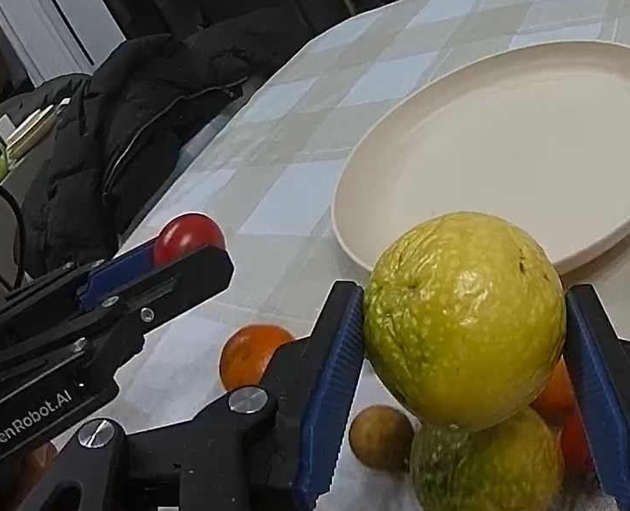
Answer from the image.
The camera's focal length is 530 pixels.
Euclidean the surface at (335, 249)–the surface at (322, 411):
25.4 cm
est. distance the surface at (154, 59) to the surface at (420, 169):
79.1 cm
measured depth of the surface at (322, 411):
8.7 cm
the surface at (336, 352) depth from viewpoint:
10.0 cm
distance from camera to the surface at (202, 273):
18.1 cm
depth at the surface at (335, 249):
33.9 cm
